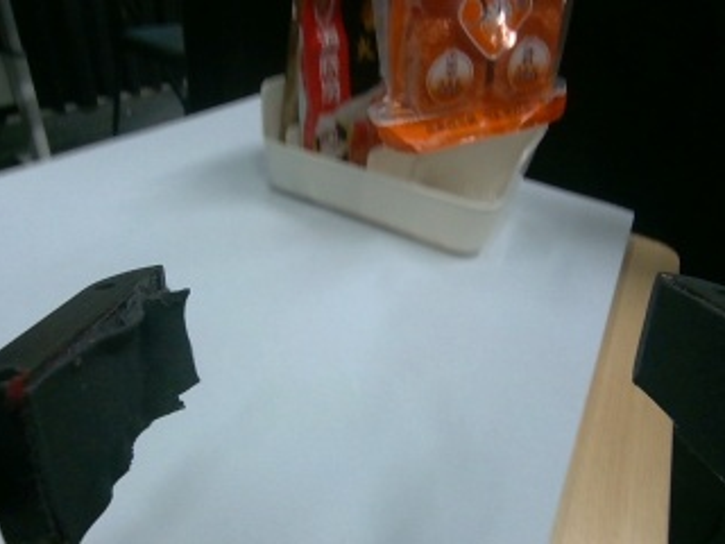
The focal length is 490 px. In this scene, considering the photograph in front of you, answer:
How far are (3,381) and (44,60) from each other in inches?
99.01

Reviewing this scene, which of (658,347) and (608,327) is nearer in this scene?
(658,347)

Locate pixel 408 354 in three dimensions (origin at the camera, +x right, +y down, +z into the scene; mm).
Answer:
(29, 52, 309)

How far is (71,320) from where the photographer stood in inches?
2.78

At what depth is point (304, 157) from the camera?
42.5 centimetres

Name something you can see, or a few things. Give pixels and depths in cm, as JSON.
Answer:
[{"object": "orange bag", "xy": [465, 62], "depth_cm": 33.6}, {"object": "tray", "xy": [411, 205], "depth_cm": 40.2}]

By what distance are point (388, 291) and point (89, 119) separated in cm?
223.8

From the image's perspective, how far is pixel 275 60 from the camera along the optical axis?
1.395 meters

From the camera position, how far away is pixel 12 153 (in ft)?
5.912

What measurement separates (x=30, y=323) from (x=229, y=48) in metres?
1.320

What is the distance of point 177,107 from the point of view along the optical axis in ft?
7.650

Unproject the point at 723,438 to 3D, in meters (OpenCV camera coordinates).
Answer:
(0.053, 0.024, 0.072)

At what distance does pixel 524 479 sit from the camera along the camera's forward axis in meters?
0.246

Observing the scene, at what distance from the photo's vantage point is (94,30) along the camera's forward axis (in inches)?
83.20

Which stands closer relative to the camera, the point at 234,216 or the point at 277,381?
the point at 277,381

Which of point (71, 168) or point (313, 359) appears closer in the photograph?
point (313, 359)

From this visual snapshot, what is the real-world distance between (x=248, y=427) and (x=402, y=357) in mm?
104

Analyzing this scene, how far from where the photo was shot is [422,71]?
33.4 centimetres
